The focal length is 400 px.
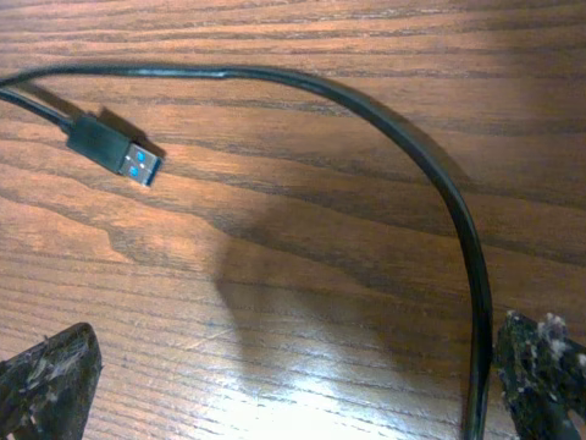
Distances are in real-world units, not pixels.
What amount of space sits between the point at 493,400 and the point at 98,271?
5.58 inches

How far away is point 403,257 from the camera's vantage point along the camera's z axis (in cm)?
12.1

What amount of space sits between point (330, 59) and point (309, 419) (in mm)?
118

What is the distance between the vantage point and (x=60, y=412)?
82mm

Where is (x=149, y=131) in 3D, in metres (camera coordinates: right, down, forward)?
(-0.056, -0.035, 0.154)

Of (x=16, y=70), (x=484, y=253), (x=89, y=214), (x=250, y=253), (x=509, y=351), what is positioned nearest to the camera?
(x=509, y=351)

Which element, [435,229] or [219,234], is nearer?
[435,229]

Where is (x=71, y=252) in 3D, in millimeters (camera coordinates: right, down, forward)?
(-90, 13, 158)

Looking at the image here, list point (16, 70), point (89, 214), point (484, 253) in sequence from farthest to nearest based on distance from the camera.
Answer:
point (16, 70), point (89, 214), point (484, 253)

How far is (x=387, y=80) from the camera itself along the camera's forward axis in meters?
0.129

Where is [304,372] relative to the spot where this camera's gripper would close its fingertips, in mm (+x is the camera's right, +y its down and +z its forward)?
(5, 14, 30)

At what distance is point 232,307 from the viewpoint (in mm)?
135

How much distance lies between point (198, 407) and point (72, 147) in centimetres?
11.2

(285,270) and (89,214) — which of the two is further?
(89,214)

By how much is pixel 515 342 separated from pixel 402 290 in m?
0.037

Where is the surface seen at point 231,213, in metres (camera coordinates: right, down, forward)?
(-0.022, -0.002, 0.139)

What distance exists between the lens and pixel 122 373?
0.145 metres

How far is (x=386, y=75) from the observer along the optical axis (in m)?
0.129

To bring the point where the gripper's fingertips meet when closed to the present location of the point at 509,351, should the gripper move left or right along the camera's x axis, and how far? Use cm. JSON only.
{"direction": "right", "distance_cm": 5.0}

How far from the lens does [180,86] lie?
152 millimetres

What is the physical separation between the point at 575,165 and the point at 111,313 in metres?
0.161

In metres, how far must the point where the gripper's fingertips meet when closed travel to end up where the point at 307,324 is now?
0.032

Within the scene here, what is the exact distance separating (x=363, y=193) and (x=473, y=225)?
0.034 m

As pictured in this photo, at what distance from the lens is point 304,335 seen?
0.127 meters

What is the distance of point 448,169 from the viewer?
0.120 metres

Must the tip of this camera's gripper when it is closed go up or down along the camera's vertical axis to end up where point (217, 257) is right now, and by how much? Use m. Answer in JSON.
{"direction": "up", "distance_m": 0.021}

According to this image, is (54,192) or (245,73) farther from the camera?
(54,192)
